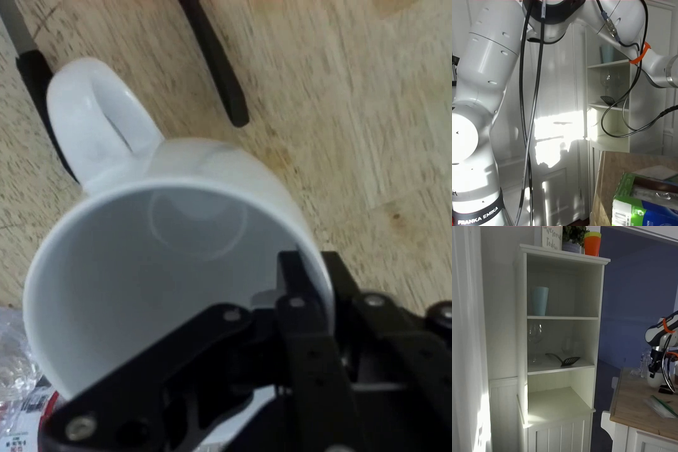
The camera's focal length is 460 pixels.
camera-nearest of the black-handled knife at x=35, y=75 and the handle at x=72, y=113	the handle
pixel x=419, y=144 z distance from camera	23.2 cm
distance from the black-handled knife at x=35, y=75 to pixel x=419, y=144	19.6 cm
distance from camera to the white cup at x=160, y=270	23.3 cm
lens-to-pixel x=410, y=321 distance	11.6 cm
viewer distance to pixel x=418, y=272	26.6 cm
